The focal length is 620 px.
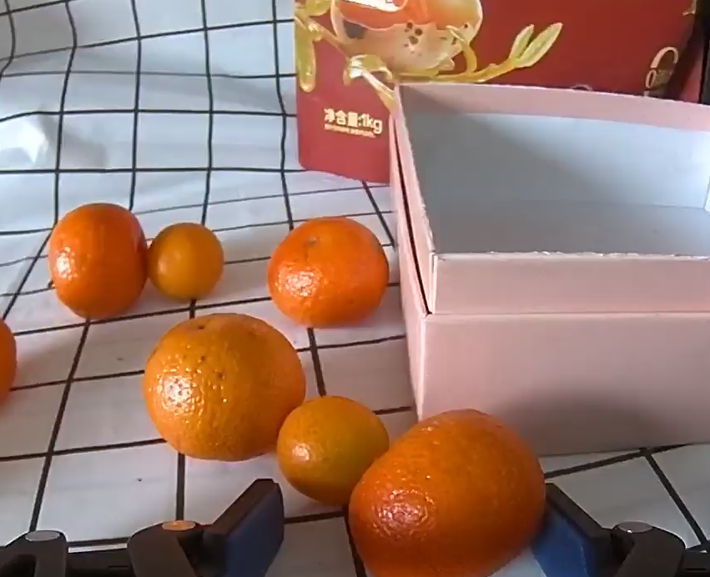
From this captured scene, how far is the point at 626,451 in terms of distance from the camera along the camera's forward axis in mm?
178

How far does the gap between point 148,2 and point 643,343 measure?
1.234ft

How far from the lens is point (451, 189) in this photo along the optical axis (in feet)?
1.106

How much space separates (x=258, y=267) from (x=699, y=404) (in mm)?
198

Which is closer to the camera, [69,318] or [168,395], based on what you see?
[168,395]

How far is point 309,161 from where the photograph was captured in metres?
0.393

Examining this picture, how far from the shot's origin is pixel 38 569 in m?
0.077

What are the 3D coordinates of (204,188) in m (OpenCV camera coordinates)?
(-0.093, -0.062, 0.376)

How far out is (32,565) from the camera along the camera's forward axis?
81 mm

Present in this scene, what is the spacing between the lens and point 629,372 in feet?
0.534

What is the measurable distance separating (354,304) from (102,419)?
99 millimetres

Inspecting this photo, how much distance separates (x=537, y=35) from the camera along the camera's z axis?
311 mm

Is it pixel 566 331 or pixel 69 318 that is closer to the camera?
pixel 566 331

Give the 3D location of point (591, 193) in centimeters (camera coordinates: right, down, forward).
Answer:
(13.4, -5.6, 33.6)

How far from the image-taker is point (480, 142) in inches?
12.82

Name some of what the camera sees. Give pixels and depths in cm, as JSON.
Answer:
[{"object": "large orange", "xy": [447, 502], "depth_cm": 11.4}]

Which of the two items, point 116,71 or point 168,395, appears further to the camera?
point 116,71

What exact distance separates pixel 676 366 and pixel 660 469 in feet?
0.115
